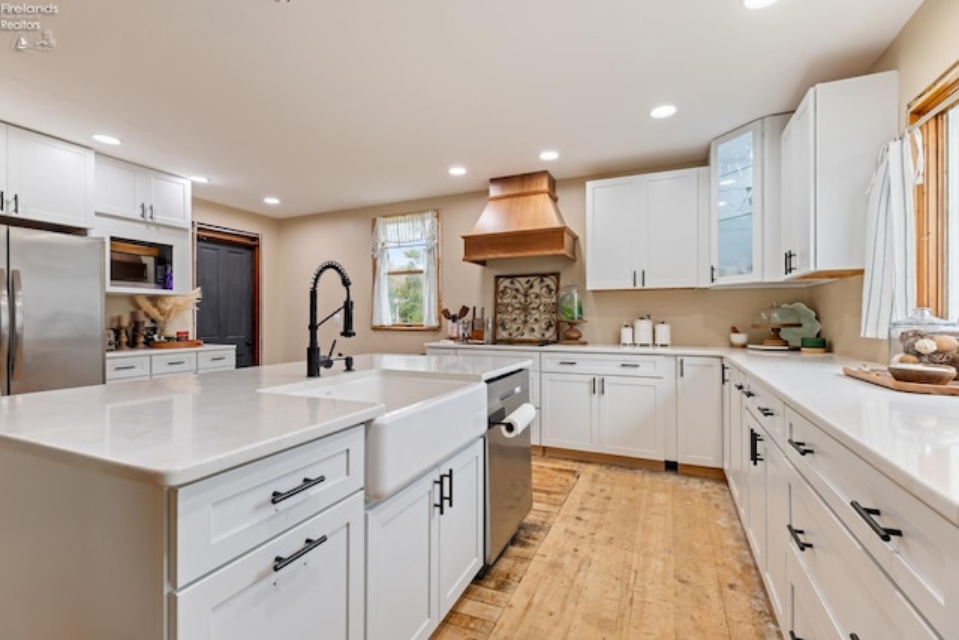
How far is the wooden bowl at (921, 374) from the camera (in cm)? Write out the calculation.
Edges: (888, 371), (956, 374)
Actual size: about 21.7 cm
Apparent size = sqrt((956 - 888)^2 + (374 - 371)^2) = 68 px
Focal length: about 430 px
Distance = focal length * actual size / apparent size = 430 * 21.7 / 68 = 137.2 cm
